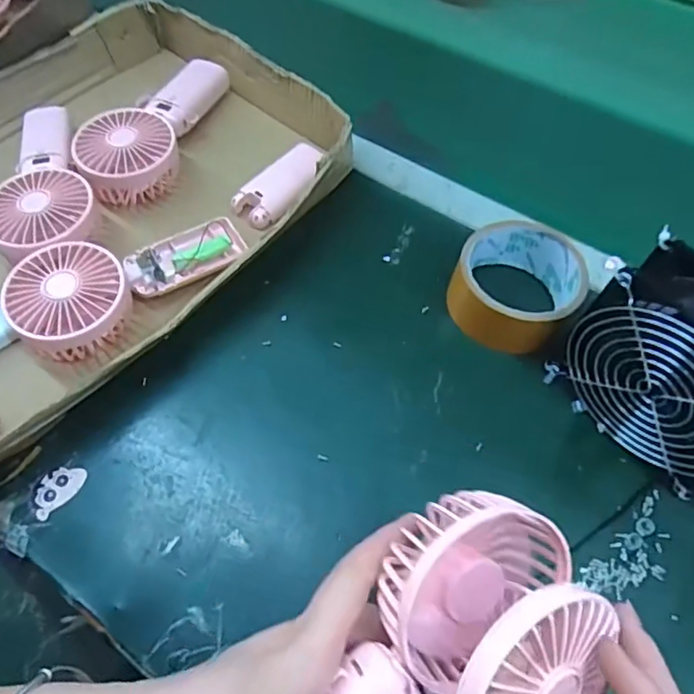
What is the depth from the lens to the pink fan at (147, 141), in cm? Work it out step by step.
Opposite edges: (76, 169), (229, 80)
Physical size across the line of sight ≈ 16.2 cm
Size in the image = sqrt((229 - 76)^2 + (169 - 80)^2) = 177 px
Focal length ≈ 550 px
Depth = focal length * physical size / size in the image = 550 * 16.2 / 177 = 50.3 cm
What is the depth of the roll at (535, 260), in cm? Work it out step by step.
Opposite edges: (447, 286), (589, 285)
Physical size across the line of sight ≈ 10.6 cm
Size in the image = sqrt((589 - 447)^2 + (286 - 285)^2) = 142 px
Depth = focal length * physical size / size in the image = 550 * 10.6 / 142 = 41.1 cm
